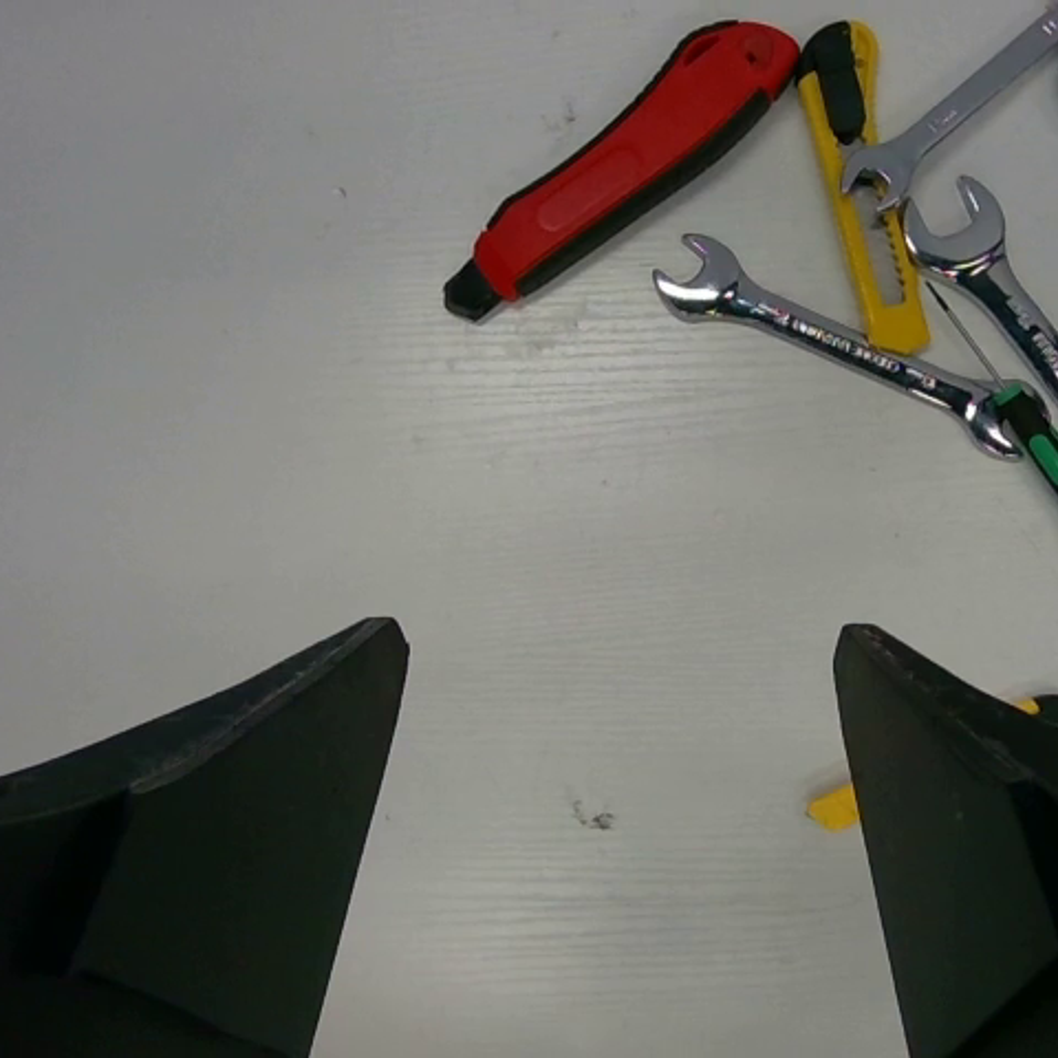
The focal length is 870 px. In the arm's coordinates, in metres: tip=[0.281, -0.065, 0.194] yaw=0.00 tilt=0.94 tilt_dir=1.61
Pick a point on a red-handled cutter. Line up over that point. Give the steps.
Red-handled cutter: pixel (728, 71)
Spot straight below the gripper: (656, 617)
Offset right in the picture: about 0.027 m
Offset up in the picture: about 0.198 m
Picture right, in the arm's axes = (cos(yaw), sin(yaw)) = (cos(0.00), sin(0.00)) = (1.000, 0.000)
Picture up, in the arm's axes = (-sin(yaw), cos(yaw)) = (0.000, 1.000)
Move = offset right * picture right + offset up * picture up = 0.027 * (1.000, 0.000) + 0.198 * (0.000, 1.000) = (0.027, 0.198) m
Goal = tip + move = (0.281, -0.065) + (0.027, 0.198) = (0.308, 0.133) m
Distance to move = sqrt(0.027^2 + 0.198^2) = 0.200 m
Lined up to begin with (within 0.02 m)? 0.200 >= 0.02, so no
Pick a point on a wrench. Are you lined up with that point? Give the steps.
Wrench: pixel (968, 258)
Spot straight below the gripper: (656, 617)
Offset right in the picture: about 0.116 m
Offset up in the picture: about 0.133 m
Picture right, in the arm's axes = (cos(yaw), sin(yaw)) = (cos(0.00), sin(0.00)) = (1.000, 0.000)
Picture up, in the arm's axes = (-sin(yaw), cos(yaw)) = (0.000, 1.000)
Move = offset right * picture right + offset up * picture up = 0.116 * (1.000, 0.000) + 0.133 * (0.000, 1.000) = (0.116, 0.133) m
Goal = tip + move = (0.281, -0.065) + (0.116, 0.133) = (0.397, 0.068) m
Distance to move = sqrt(0.116^2 + 0.133^2) = 0.176 m
Lined up (within 0.02 m)? 0.176 >= 0.02, so no
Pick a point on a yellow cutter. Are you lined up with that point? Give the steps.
Yellow cutter: pixel (840, 54)
Spot straight below the gripper: (656, 617)
Offset right in the picture: about 0.068 m
Offset up in the picture: about 0.208 m
Picture right, in the arm's axes = (cos(yaw), sin(yaw)) = (cos(0.00), sin(0.00)) = (1.000, 0.000)
Picture up, in the arm's axes = (-sin(yaw), cos(yaw)) = (0.000, 1.000)
Move = offset right * picture right + offset up * picture up = 0.068 * (1.000, 0.000) + 0.208 * (0.000, 1.000) = (0.068, 0.208) m
Goal = tip + move = (0.281, -0.065) + (0.068, 0.208) = (0.349, 0.143) m
Distance to move = sqrt(0.068^2 + 0.208^2) = 0.219 m
Lined up (within 0.02 m)? 0.219 >= 0.02, so no
